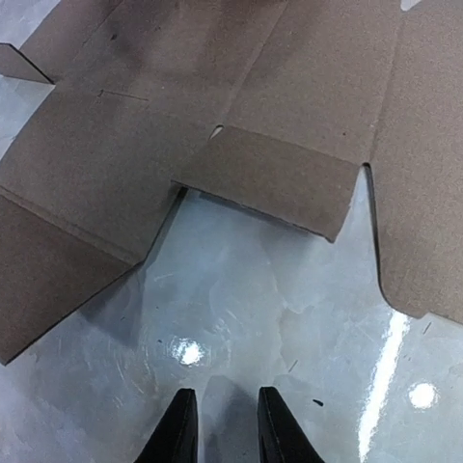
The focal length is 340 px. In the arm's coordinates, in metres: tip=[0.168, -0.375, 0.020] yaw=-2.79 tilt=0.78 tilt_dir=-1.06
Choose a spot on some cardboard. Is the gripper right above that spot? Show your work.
Cardboard: at (320, 91)
Going straight down, the gripper lands at: (232, 394)
Error right in the image ≈ 0.043 m
Error up in the image ≈ 0.116 m
Image right, in the arm's axes = (cos(yaw), sin(yaw)) = (cos(-2.79), sin(-2.79)) = (-0.939, -0.344)
Image up, in the arm's axes = (-sin(yaw), cos(yaw)) = (0.344, -0.939)
Move = error right × image right + error up × image up = 0.043 × (-0.939, -0.344) + 0.116 × (0.344, -0.939) = (0.000, -0.124) m
Goal = tip + move = (0.168, -0.375) + (0.000, -0.124) = (0.168, -0.499) m
Distance to move = √(0.000² + (-0.124)²) = 0.124 m
Lined up (within 0.02 m)? 0.124 ≥ 0.02, so no
